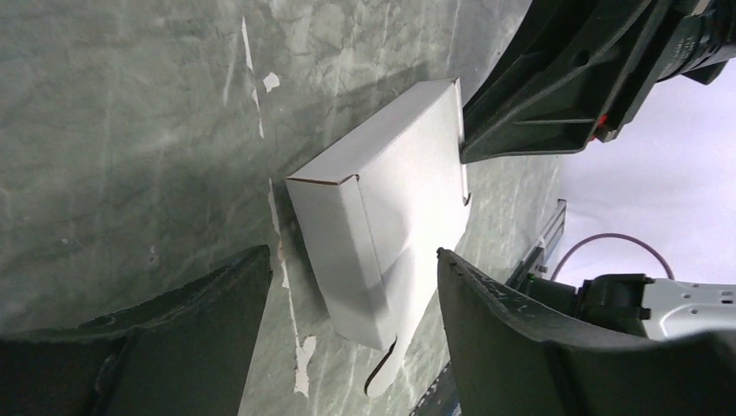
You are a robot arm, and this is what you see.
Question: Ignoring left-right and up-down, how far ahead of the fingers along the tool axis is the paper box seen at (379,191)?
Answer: That'd be 16 mm.

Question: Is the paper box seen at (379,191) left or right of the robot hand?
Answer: From what I can see, right.

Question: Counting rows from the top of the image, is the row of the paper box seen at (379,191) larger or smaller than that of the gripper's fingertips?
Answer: The row number is smaller for the paper box seen at (379,191).

